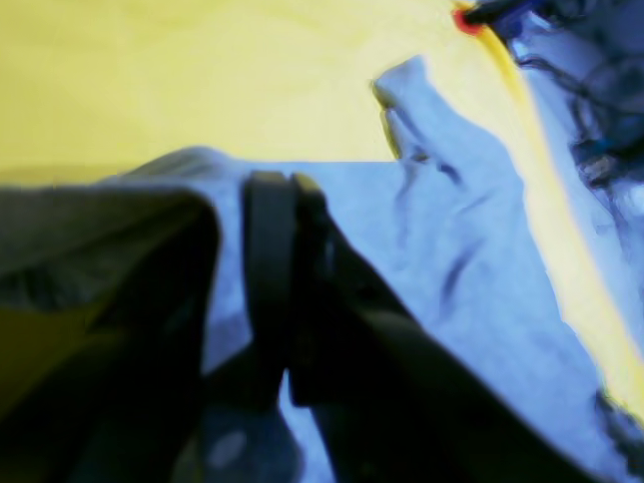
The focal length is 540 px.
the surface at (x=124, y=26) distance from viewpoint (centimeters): 29.0
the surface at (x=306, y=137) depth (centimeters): 38.6
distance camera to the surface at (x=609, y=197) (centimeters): 98.8
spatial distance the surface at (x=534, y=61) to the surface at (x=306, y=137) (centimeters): 71.7
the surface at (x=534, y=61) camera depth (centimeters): 96.1
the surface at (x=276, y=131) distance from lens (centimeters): 36.3
